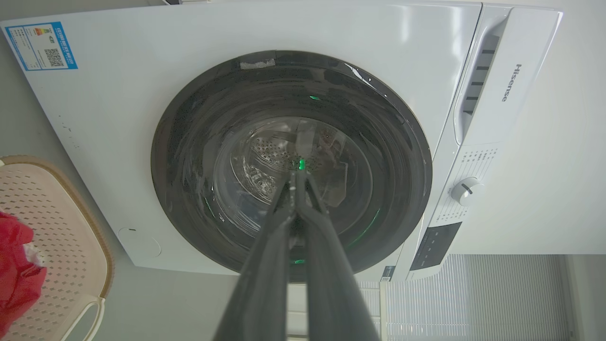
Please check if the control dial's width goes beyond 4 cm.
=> yep
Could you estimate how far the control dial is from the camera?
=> 46.5 cm
